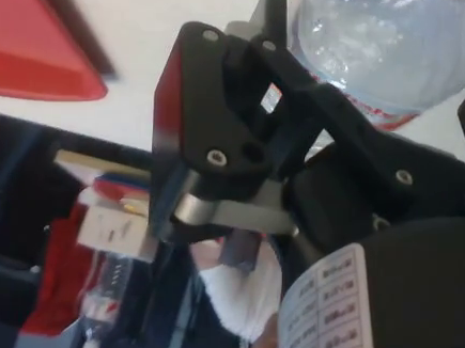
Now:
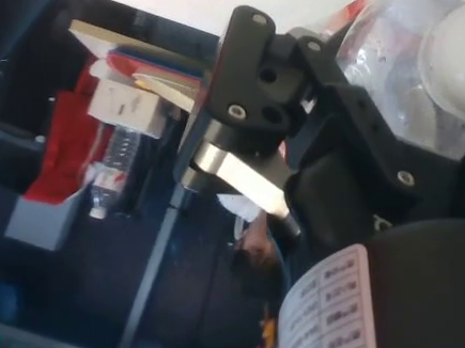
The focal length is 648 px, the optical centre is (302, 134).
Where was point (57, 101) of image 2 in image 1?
[52, 230]
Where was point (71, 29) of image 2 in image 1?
[57, 160]
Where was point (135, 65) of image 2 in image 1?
[123, 191]
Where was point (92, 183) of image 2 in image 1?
[86, 314]
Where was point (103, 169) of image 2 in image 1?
[95, 298]
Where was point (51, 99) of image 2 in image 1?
[47, 228]
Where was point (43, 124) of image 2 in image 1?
[39, 254]
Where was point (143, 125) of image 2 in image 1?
[134, 250]
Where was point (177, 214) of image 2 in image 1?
[184, 334]
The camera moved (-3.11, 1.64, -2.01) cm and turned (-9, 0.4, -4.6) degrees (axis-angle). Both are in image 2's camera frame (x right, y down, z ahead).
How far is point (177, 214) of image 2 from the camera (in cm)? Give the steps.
Same point in image 1: (184, 334)
Lens distortion: small
With the camera's turn undone = (184, 334) rotated by (9, -0.4, 4.6) degrees = (172, 217)
Disparity in x = 172 − 177 = -5 px, too small to triangulate
Estimated depth ≈ 468.8 cm
